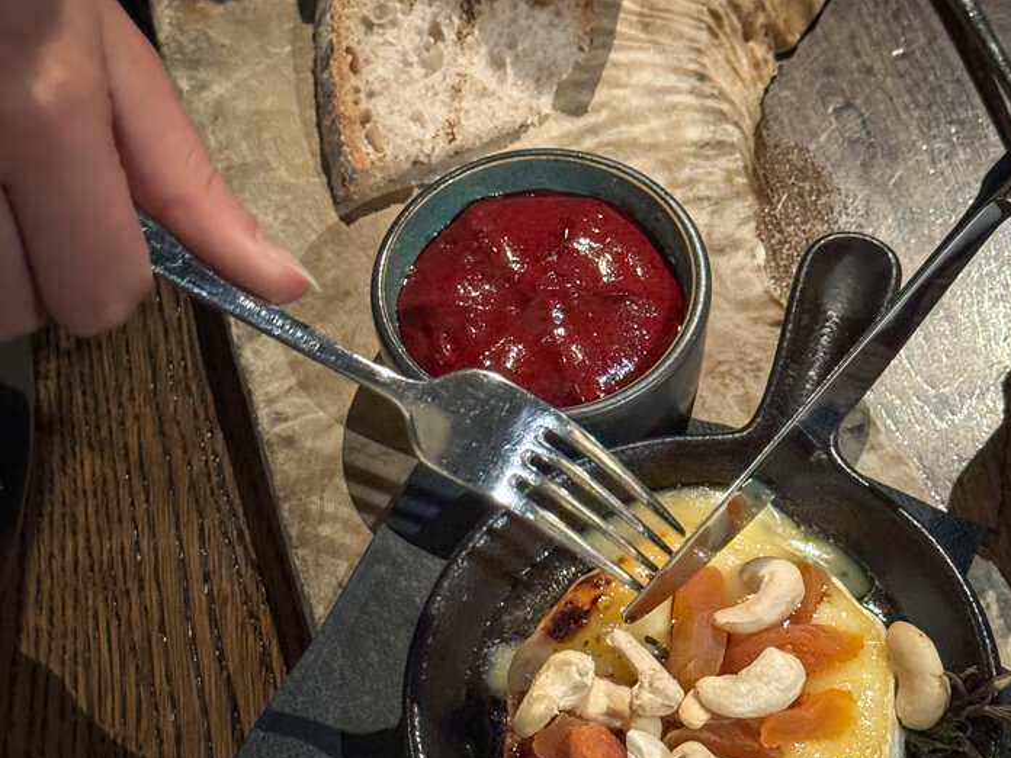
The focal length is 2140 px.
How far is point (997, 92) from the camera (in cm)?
68.4
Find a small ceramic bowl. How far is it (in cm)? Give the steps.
Position in the image: (594, 182)
Edge pixels: (420, 193), (702, 346)
Apparent size = √((702 - 420)² + (346 - 193)²) = 321 px
Actual size ≈ 9.1 cm
Distance from the camera = focal length · actual size / apparent size = 2140 · 9.1 / 321 = 60.7 cm
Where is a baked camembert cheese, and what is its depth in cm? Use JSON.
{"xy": [709, 734], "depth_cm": 49.9}
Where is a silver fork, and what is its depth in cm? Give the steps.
Position in the image: (468, 426)
Edge pixels: (138, 217), (666, 546)
Apparent size = √((666 - 138)² + (546 - 217)²) = 622 px
Actual size ≈ 16.1 cm
Distance from the camera = focal length · actual size / apparent size = 2140 · 16.1 / 622 = 55.4 cm
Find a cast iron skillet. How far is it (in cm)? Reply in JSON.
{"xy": [535, 580], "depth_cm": 54.8}
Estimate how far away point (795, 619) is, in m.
0.519
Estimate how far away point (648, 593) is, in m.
0.523
